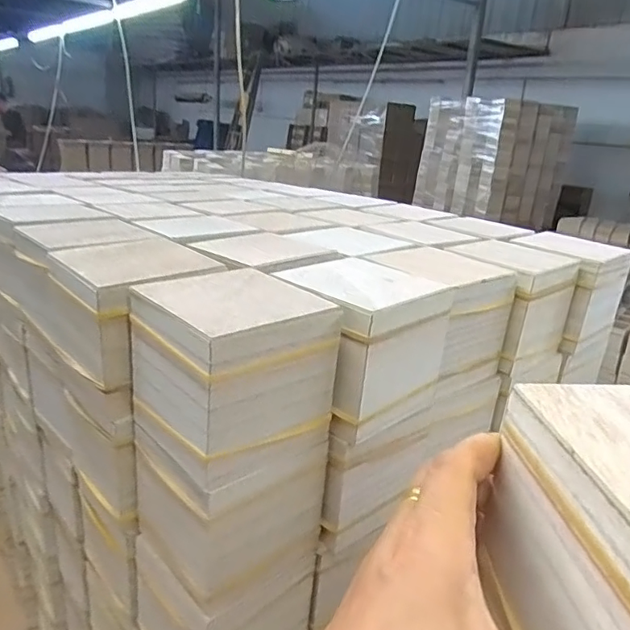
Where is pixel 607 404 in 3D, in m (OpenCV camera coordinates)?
(0.106, 0.032, 0.197)

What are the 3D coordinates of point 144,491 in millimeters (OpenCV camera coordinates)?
(-112, 115, 356)

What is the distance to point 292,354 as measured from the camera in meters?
0.29

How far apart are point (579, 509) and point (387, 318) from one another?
0.552 ft

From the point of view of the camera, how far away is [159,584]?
1.160ft

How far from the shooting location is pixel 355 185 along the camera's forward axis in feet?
9.49

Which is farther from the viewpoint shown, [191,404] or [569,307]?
[569,307]

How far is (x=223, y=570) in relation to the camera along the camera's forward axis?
314 millimetres

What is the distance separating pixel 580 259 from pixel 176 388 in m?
0.37

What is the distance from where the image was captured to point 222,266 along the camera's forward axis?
36.4 centimetres

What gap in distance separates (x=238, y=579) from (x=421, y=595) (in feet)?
0.64

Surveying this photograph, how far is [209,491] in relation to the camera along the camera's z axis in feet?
0.94

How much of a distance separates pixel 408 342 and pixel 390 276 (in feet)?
0.17

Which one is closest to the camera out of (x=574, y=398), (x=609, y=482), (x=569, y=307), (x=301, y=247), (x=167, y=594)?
(x=609, y=482)

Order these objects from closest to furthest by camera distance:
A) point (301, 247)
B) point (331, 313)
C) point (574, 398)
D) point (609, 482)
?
point (609, 482)
point (574, 398)
point (331, 313)
point (301, 247)

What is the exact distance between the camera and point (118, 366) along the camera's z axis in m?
0.33

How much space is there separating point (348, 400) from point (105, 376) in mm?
149

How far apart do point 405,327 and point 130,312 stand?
16.6 cm

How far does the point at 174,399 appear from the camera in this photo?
29.6 centimetres

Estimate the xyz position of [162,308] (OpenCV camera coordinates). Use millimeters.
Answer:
(-80, -3, 284)

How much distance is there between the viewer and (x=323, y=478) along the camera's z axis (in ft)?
1.14

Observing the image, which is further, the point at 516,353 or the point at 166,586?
the point at 516,353
